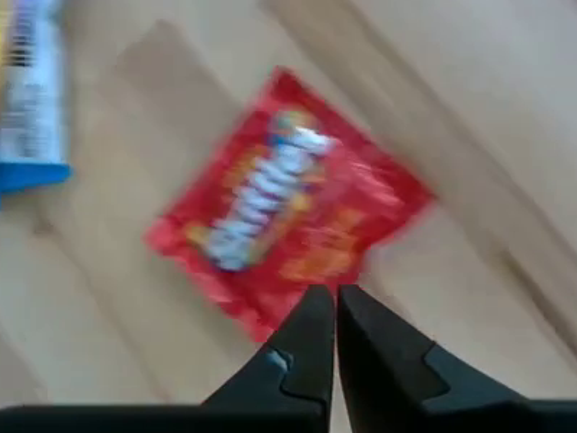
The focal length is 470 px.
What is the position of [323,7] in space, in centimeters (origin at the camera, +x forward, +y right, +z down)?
(17.2, 1.3, -7.5)

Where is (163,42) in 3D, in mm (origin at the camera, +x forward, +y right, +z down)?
(182, -48, -66)

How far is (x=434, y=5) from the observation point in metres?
0.165

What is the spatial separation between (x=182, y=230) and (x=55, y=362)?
0.080 m

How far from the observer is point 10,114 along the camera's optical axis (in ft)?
0.555

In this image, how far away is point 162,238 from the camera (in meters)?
0.176

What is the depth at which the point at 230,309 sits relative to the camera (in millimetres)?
170

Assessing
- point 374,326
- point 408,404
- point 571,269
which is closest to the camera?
point 408,404

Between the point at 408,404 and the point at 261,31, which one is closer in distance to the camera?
the point at 408,404

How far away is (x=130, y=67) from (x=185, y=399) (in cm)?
13.0

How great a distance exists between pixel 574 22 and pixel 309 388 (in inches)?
6.35

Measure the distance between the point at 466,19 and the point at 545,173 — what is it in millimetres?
60

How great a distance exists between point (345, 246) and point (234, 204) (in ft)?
0.138

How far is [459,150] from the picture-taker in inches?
6.45

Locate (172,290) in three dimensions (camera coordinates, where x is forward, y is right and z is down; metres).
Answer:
(0.182, -0.045, 0.029)

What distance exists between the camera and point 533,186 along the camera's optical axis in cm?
16.0

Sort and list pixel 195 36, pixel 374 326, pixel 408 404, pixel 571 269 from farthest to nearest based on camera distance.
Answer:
1. pixel 195 36
2. pixel 571 269
3. pixel 374 326
4. pixel 408 404

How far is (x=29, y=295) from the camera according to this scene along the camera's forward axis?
0.193 metres

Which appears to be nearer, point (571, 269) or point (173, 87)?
point (571, 269)

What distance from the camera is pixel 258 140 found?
0.555 feet

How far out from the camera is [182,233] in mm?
174

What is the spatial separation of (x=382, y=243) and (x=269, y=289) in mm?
43

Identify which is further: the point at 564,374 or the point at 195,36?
the point at 195,36
